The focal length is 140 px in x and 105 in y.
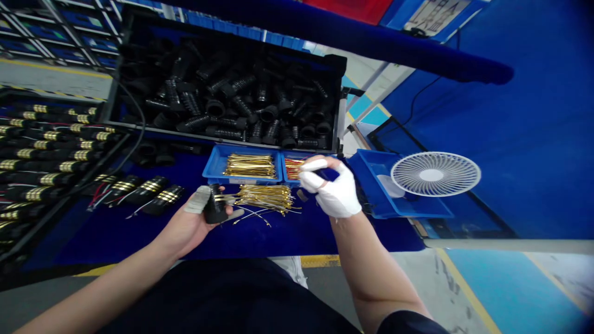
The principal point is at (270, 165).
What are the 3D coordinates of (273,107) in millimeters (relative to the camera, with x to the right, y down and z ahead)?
(7, -207, 387)

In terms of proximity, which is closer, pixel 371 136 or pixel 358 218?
pixel 358 218

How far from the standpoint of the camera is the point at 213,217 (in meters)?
0.259

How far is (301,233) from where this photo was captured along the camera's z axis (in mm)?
372

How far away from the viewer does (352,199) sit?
0.227m

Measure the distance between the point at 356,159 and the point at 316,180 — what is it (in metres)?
0.401

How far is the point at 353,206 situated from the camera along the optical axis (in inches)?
8.78

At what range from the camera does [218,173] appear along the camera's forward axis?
16.80 inches

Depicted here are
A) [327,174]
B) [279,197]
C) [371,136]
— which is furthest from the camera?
[371,136]

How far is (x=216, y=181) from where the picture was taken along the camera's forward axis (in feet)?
1.291

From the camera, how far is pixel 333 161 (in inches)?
8.58

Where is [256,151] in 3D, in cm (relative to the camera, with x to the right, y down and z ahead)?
(-4.6, -6.3, 45.6)

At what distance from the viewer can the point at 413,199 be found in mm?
483

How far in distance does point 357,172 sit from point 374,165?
0.150m

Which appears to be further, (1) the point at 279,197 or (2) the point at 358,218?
(1) the point at 279,197

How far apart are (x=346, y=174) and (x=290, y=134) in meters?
0.244

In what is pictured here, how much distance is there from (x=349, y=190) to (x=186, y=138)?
0.444 m

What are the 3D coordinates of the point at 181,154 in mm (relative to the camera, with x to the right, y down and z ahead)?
(-274, -45, 444)

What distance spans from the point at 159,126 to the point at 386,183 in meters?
0.729

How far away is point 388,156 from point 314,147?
1.296ft

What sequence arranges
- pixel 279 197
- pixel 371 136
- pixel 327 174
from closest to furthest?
1. pixel 327 174
2. pixel 279 197
3. pixel 371 136

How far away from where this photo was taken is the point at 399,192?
48.4cm
